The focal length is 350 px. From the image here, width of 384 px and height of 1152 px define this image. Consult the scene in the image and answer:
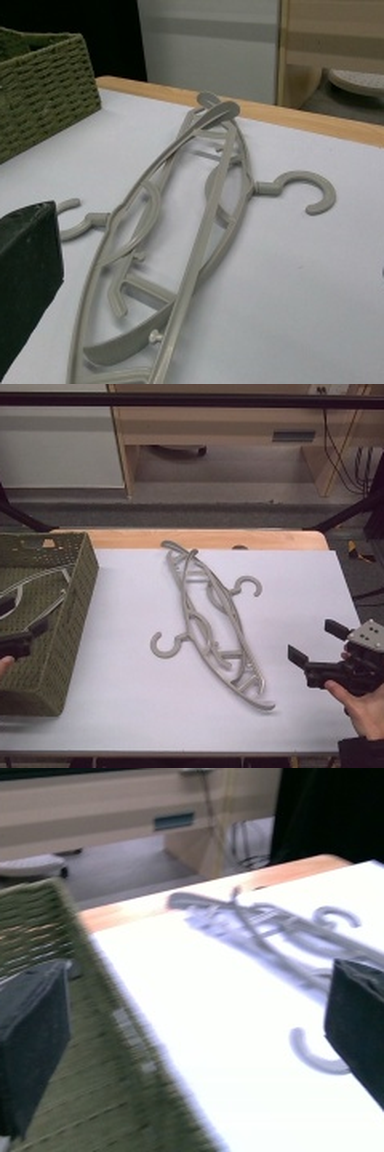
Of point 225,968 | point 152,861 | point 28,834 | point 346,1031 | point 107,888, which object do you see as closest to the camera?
point 346,1031

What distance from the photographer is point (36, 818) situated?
126.0 centimetres

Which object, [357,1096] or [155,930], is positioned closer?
[357,1096]

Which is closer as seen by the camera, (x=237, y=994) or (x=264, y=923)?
(x=237, y=994)

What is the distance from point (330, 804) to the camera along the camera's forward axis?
4.323ft

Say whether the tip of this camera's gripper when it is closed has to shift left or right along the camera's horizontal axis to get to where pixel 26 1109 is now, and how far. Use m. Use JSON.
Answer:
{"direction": "left", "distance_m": 0.034}

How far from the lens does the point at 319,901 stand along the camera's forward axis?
580 millimetres

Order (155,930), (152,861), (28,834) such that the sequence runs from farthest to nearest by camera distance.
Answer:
(152,861), (28,834), (155,930)

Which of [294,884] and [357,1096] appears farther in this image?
[294,884]

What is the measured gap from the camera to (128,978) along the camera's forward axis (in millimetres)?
406

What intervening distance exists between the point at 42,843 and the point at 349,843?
1160mm

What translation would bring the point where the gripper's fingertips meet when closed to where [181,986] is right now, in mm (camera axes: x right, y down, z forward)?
(-12, 23, 287)

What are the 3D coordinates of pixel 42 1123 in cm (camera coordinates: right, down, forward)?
(-11.6, 12.8, 25.9)

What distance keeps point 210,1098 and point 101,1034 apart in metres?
0.117

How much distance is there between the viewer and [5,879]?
1.793 m

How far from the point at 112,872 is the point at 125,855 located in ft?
0.850

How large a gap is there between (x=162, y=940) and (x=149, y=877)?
1.503 metres

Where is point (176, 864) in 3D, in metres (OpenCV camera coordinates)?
(-0.094, -0.562, 2.050)

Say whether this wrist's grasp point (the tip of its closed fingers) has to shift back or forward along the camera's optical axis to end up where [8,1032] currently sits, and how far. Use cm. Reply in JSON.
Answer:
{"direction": "back", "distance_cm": 5.1}

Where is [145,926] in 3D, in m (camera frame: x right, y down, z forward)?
(-0.068, -0.046, 0.489)

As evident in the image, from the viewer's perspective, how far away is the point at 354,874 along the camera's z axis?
667 millimetres

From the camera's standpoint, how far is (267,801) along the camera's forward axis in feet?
5.963

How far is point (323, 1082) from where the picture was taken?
0.317 meters

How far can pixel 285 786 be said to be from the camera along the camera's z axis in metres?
1.447

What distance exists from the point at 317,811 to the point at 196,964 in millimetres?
1199

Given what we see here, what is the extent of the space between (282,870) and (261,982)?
1.139 ft

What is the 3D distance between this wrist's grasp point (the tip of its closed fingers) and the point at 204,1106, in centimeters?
21.0
